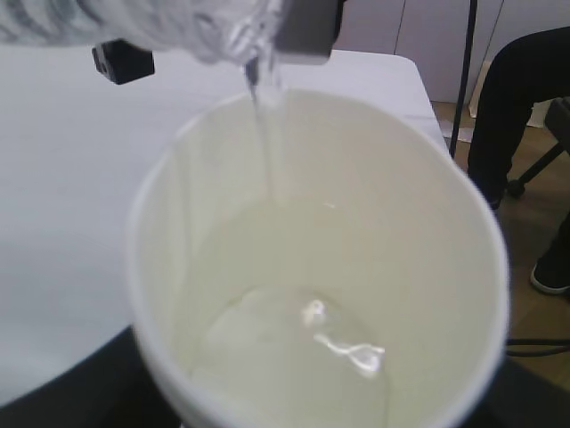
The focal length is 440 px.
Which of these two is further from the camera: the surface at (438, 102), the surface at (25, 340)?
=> the surface at (438, 102)
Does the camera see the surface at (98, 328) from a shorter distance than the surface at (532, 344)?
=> yes
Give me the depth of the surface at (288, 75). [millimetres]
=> 483 millimetres
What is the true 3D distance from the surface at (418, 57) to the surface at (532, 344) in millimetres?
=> 1231 millimetres
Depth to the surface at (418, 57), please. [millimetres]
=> 1868 millimetres
